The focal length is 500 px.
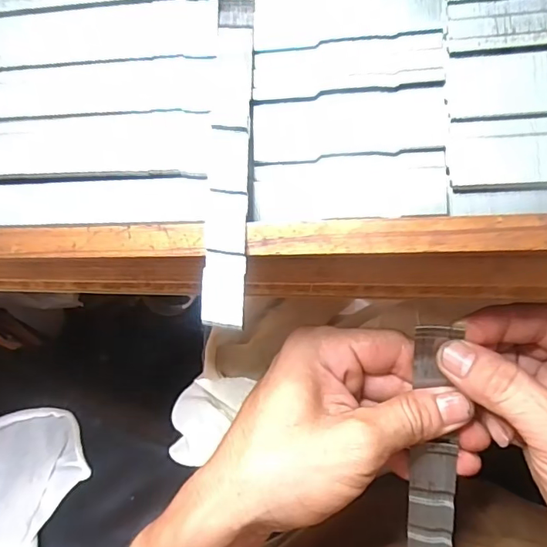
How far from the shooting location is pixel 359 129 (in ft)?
0.639

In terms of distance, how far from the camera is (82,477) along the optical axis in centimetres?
63.4

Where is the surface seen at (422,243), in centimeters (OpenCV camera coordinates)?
(5.0, -1.0, 16.7)

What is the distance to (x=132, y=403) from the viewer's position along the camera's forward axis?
0.709m

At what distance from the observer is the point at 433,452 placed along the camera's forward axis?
25.0 centimetres

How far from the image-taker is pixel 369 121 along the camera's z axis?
0.637 feet

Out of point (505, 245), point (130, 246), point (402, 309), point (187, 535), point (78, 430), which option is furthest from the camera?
point (78, 430)

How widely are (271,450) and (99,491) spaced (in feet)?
1.745

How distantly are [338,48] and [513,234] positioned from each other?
101 millimetres

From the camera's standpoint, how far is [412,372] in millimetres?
247

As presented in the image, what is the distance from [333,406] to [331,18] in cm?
17.0

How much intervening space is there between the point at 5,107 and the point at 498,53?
0.208m

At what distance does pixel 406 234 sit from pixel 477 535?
257 mm

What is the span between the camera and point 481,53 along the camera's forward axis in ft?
0.608

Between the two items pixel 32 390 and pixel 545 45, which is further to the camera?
pixel 32 390

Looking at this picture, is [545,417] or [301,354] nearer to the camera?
[545,417]

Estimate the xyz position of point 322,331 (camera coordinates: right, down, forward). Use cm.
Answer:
(2.5, 2.9, 24.6)

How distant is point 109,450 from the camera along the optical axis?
0.662 metres

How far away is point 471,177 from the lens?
184mm

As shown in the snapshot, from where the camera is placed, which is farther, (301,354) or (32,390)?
(32,390)

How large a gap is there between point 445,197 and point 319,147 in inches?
2.07

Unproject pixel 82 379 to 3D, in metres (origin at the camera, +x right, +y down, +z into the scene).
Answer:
(-0.277, 0.154, 0.725)

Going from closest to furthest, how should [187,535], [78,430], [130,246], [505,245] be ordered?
[505,245] → [130,246] → [187,535] → [78,430]
